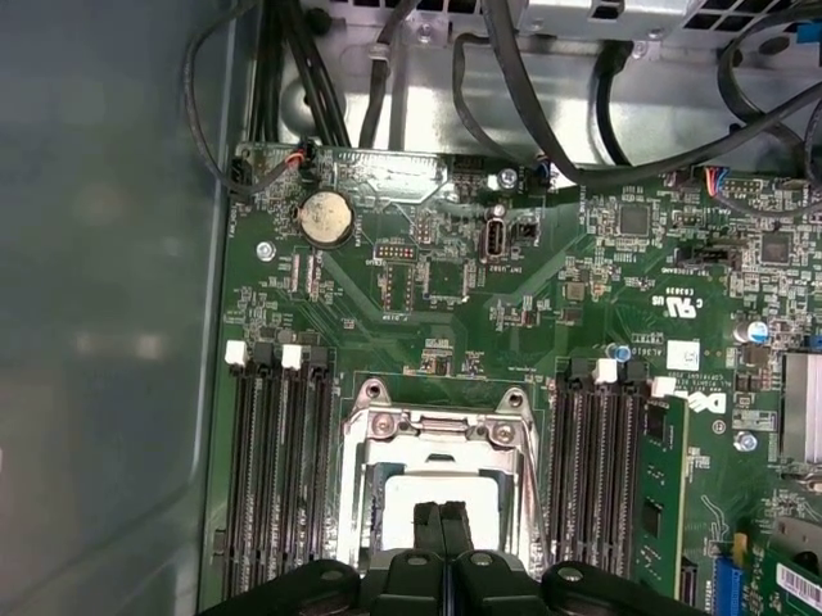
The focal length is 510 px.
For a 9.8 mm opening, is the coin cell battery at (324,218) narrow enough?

No

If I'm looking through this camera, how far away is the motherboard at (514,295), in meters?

I'd say 0.203 m.

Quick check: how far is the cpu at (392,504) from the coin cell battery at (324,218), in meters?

~0.112 m

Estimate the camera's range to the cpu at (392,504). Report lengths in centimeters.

It's 19.0 cm away.

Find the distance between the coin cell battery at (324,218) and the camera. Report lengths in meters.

About 0.197 m from the camera.

